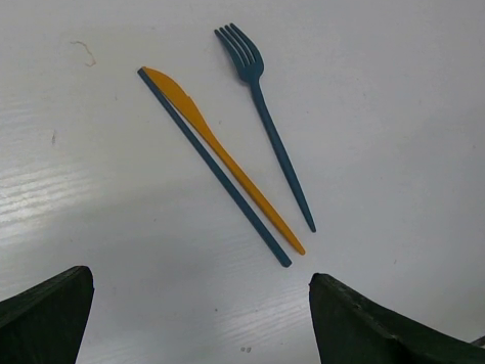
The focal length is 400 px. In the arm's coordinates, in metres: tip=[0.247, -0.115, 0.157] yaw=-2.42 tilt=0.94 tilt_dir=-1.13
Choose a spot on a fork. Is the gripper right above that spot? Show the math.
Fork: pixel (243, 51)
Where the gripper would land: (133, 258)
Error right in the image: about 0.077 m
Error up in the image: about 0.154 m
Image right, in the arm's axes = (cos(yaw), sin(yaw)) = (cos(-2.42), sin(-2.42)) = (-0.751, -0.661)
Image up, in the arm's axes = (-sin(yaw), cos(yaw)) = (0.661, -0.751)
Move = error right * image right + error up * image up = 0.077 * (-0.751, -0.661) + 0.154 * (0.661, -0.751) = (0.044, -0.167) m
New position = tip + move = (0.247, -0.115) + (0.044, -0.167) = (0.291, -0.282) m
Length of the move = sqrt(0.044^2 + (-0.167)^2) = 0.173 m
Lined up (within 0.02 m)? 0.173 >= 0.02, so no
